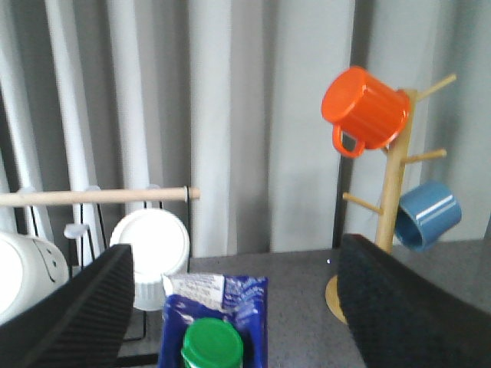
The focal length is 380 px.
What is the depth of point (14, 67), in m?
0.48
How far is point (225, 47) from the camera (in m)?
0.50
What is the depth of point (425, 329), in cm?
6.9
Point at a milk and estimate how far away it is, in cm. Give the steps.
Pixel: (216, 320)
Edges: (164, 320), (266, 320)
Size in the image = 266 - 164 = 102 px
Real size ~ 5.6 cm
Distance = focal length * real size / size in the image = 380 * 5.6 / 102 = 20.9 cm
